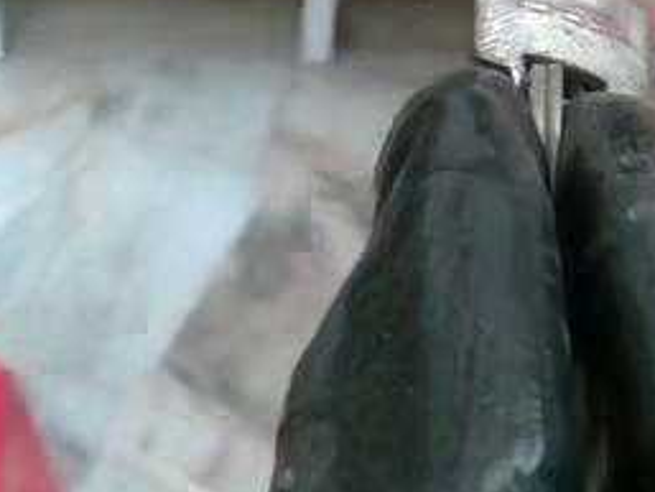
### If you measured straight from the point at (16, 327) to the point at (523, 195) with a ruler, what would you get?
40.0 in

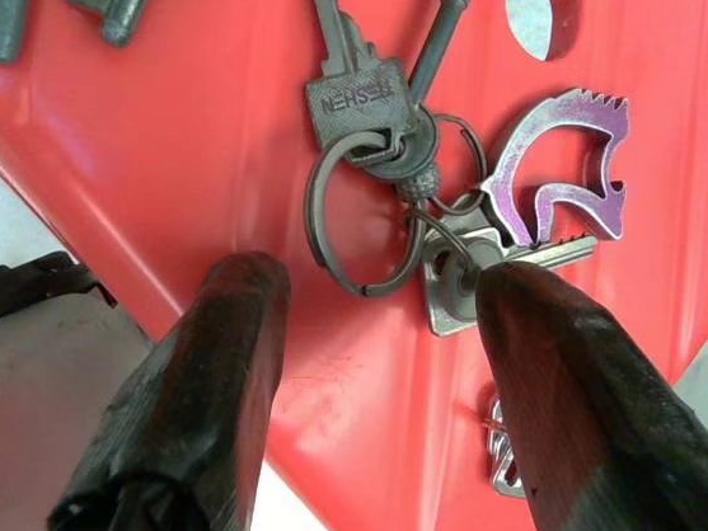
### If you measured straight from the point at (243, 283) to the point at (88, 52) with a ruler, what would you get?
2.0 in

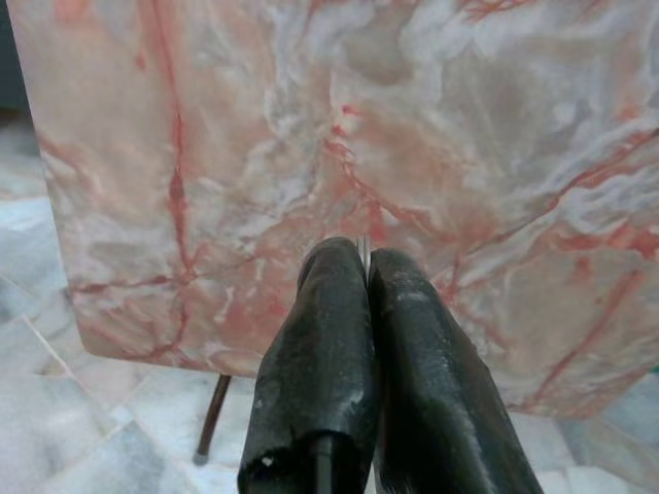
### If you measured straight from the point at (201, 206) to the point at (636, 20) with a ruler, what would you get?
16.8 in

